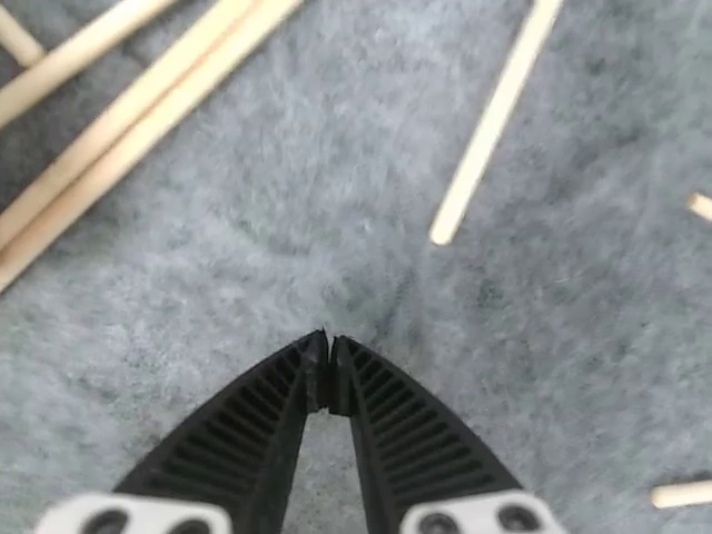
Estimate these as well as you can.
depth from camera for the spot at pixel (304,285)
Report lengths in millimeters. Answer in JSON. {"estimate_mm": 130}
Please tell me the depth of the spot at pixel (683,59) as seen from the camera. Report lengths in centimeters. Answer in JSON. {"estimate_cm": 13.0}
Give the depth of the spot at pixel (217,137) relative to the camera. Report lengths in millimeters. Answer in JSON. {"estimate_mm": 120}
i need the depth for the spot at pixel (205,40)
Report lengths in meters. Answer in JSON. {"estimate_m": 0.112}
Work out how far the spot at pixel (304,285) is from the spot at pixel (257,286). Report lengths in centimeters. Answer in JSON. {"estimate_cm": 1.2}
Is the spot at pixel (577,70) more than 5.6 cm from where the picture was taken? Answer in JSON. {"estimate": true}
